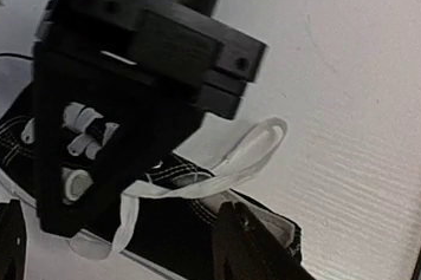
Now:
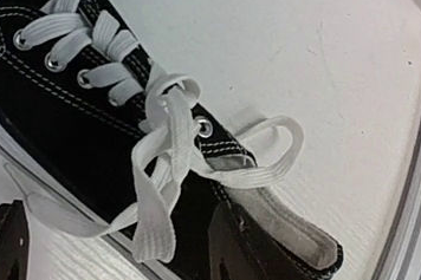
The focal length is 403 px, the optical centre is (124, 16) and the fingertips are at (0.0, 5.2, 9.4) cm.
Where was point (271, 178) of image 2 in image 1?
[231, 181]
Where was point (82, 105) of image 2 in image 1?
[78, 168]
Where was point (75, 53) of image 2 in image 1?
[57, 136]
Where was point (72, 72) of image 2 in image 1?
[63, 148]
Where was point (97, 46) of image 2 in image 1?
[69, 126]
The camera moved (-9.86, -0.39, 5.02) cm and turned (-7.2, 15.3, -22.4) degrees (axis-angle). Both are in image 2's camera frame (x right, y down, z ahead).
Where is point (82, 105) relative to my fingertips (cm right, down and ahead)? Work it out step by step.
Match in image 1: (78, 168)
Lens distortion: large, but it has little effect on this depth
Corrected for the turn = (78, 168) rotated by (7.2, -15.3, 22.4) degrees = (-80, 72)
Parallax in x = -80 - 82 = -162 px
Pixels from centre = -80 - 124 = -204 px
Depth = (focal length * move right - pixels from centre * move ahead) / parallax = (403 * (-9.86) - (-204) * 5.02) / (-162) = (-3973.58 - (-1024.08)) / (-162) = -2949.5 / (-162) = 18.2 cm
Right of the camera = (x - centre x) * depth / focal length = (82 - 124) * 18.2 / 403 = -1.9 cm
Down from the camera = (y - centre y) * depth / focal length = (105 - 16) * 18.2 / 403 = 4.0 cm
Offset = (right, down, depth) - fingertips = (-1.9, 4.0, 18.2) - (0.0, 5.2, 9.4) = (-1.9, -1.2, 8.8) cm
Between the fingers? no
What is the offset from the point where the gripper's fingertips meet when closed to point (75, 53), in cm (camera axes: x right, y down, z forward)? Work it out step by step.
Match in image 1: (57, 136)
Lens distortion: small
Corrected for the turn = (57, 136) rotated by (7.2, -15.3, 22.4) degrees = (-91, 34)
Parallax in x = -91 - 75 = -166 px
Pixels from centre = -91 - 124 = -215 px
Depth = (focal length * move right - pixels from centre * move ahead) / parallax = (403 * (-9.86) - (-215) * 5.02) / (-166) = (-3973.58 - (-1079.3)) / (-166) = -2894.28 / (-166) = 17.4 cm
Right of the camera = (x - centre x) * depth / focal length = (75 - 124) * 17.4 / 403 = -2.1 cm
Down from the camera = (y - centre y) * depth / focal length = (53 - 16) * 17.4 / 403 = 1.6 cm
Offset = (right, down, depth) - fingertips = (-2.1, 1.6, 17.4) - (0.0, 5.2, 9.4) = (-2.1, -3.6, 8.0) cm
Between the fingers? no
